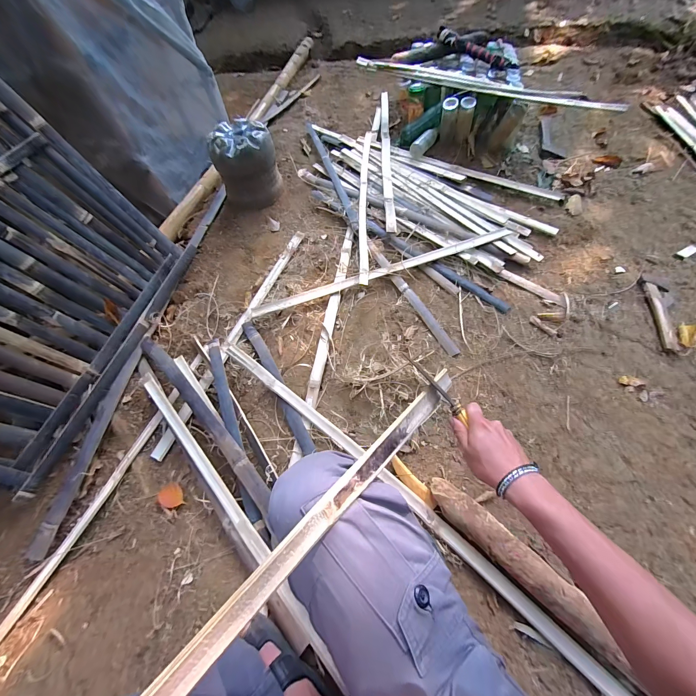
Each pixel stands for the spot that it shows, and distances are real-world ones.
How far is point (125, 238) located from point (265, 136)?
2.043 feet

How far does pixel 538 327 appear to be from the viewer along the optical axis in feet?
2.926

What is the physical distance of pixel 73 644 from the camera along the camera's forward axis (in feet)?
2.094

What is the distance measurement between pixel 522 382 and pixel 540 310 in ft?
0.869

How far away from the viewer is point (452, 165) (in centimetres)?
122.8

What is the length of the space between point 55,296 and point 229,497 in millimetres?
783

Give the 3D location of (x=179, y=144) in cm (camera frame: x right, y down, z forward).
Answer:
(-79.2, -95.7, 142.9)

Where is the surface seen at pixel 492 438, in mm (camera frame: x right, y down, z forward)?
(197, 123, 412)

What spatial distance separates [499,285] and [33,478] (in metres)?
1.423

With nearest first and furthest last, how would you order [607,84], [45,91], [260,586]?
1. [260,586]
2. [45,91]
3. [607,84]

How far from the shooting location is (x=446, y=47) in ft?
4.480

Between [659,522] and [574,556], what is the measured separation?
554 mm

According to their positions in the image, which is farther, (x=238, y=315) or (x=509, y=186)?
(x=509, y=186)

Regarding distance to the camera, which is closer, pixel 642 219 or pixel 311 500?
pixel 311 500

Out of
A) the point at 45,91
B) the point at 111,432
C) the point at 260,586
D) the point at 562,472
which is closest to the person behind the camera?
the point at 260,586

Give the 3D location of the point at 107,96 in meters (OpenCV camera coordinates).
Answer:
(-0.844, -0.884, 1.066)

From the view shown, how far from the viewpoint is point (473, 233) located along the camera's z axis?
3.422 ft

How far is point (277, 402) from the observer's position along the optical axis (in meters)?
0.843

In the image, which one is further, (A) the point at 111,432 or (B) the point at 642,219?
(B) the point at 642,219

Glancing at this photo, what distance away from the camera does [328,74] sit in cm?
196.5

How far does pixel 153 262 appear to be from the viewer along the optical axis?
1093mm

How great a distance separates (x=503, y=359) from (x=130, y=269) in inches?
48.46

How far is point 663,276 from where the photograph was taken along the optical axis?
945 millimetres
